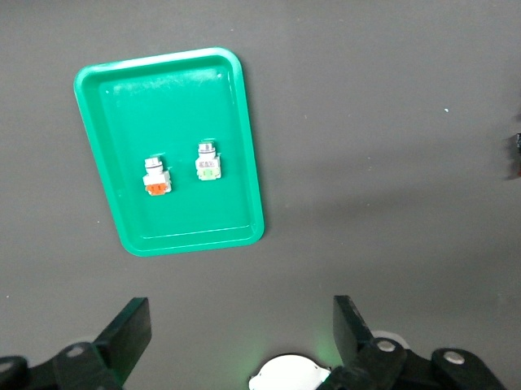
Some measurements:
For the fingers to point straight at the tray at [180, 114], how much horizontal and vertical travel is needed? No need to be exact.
left by 13 cm and up by 17 cm

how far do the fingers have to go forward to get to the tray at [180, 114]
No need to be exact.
38 cm

